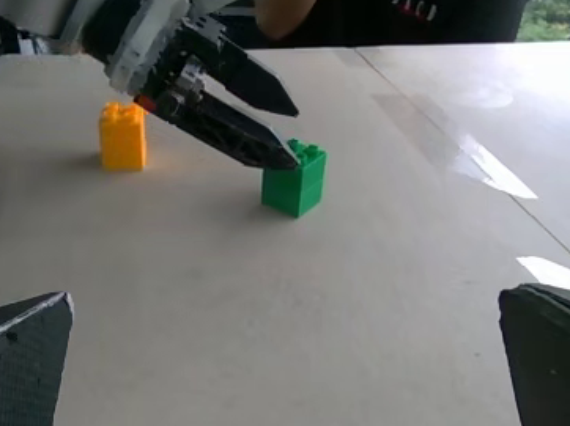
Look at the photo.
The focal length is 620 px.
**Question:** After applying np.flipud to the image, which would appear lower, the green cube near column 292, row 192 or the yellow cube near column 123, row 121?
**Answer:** the yellow cube

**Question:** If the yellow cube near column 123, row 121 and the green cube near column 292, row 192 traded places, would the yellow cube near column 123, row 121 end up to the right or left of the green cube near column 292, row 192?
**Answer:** right

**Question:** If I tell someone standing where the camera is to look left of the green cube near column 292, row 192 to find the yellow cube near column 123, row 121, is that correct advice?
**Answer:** yes

